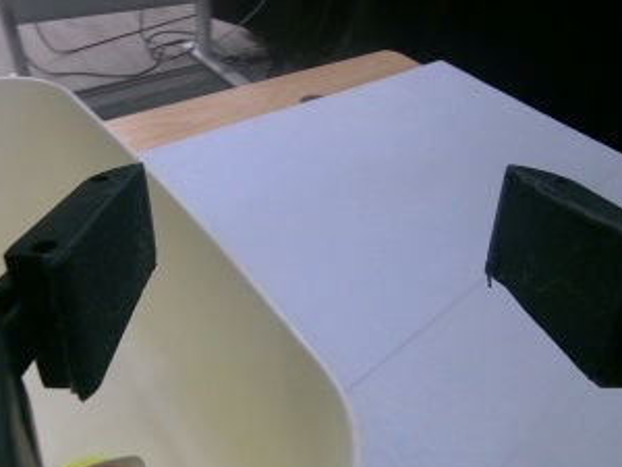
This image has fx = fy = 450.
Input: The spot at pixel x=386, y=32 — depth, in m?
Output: approx. 1.546m
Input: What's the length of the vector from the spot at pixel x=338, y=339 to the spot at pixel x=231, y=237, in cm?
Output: approx. 12.3cm
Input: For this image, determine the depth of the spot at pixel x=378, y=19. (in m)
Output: approx. 1.551m
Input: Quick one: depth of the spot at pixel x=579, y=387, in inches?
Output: approx. 12.8in
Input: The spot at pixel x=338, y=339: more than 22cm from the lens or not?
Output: yes
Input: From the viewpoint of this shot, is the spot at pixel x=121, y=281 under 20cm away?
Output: yes
